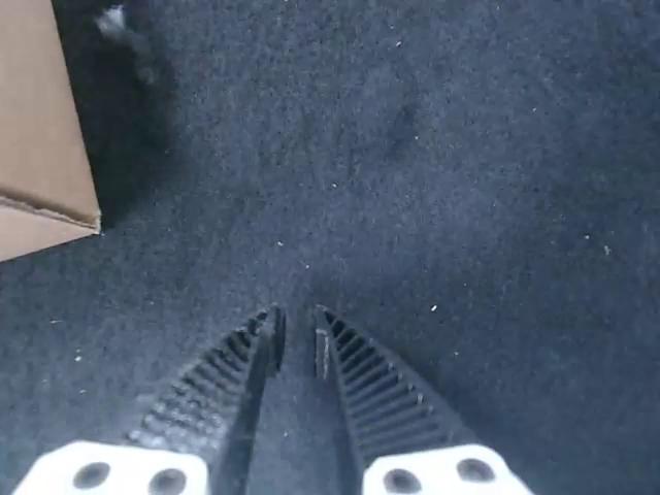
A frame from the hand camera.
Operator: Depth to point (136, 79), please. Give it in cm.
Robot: 14.6cm, roughly.
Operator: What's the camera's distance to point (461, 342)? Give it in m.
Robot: 0.135m or so.
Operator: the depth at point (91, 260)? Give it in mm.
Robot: 141mm or so.
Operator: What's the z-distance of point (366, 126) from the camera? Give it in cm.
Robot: 14.2cm or so.
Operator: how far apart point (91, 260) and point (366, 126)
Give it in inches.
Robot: Best guess: 3.6in.
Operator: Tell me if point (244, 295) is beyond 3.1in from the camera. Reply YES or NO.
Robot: YES
